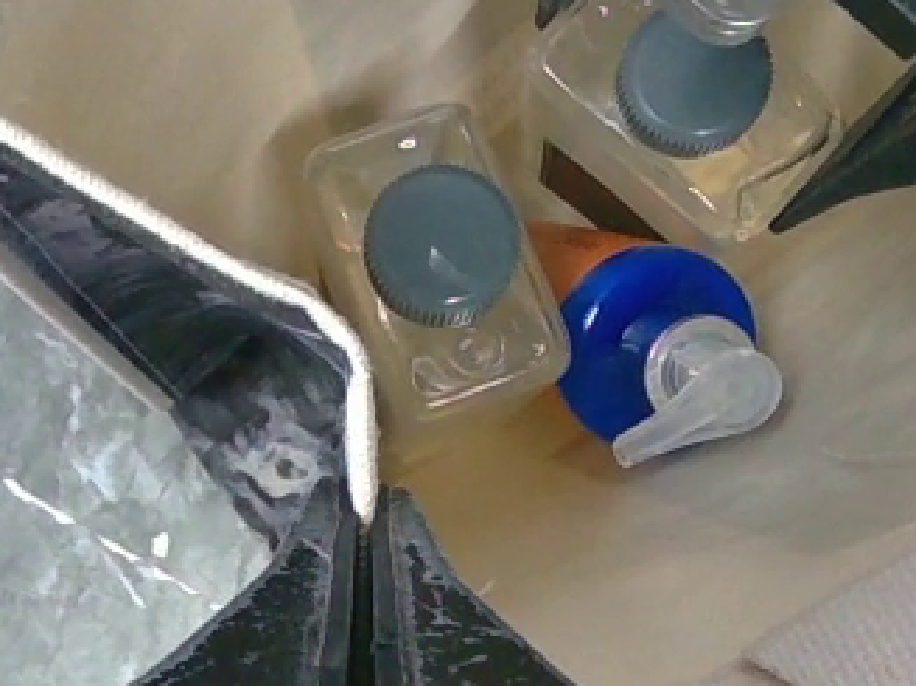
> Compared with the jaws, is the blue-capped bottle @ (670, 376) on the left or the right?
Right, judging by the image.
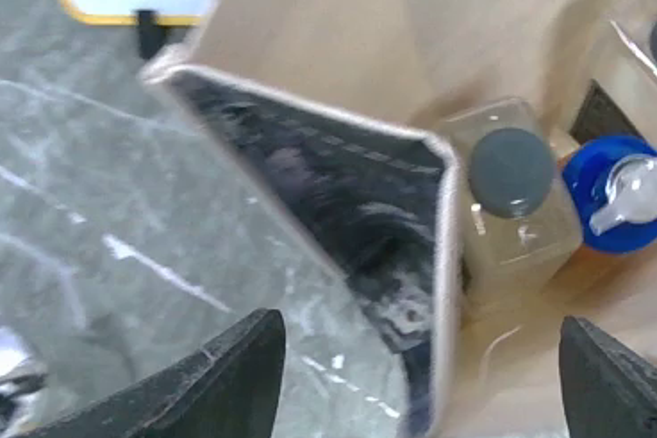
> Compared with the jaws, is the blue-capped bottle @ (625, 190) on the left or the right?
Right, judging by the image.
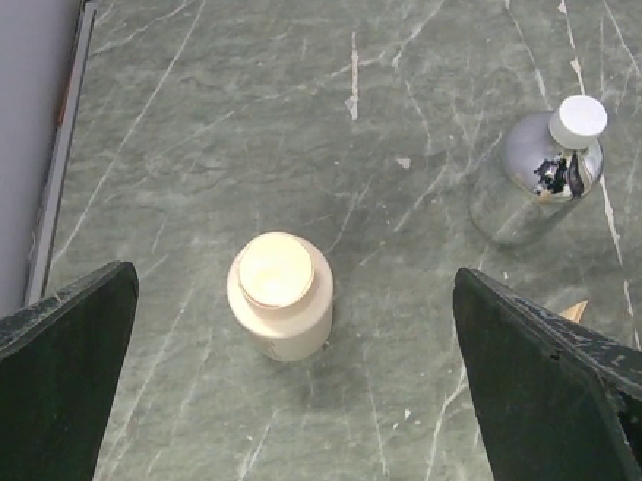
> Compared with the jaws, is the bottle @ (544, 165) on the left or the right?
Right, judging by the image.
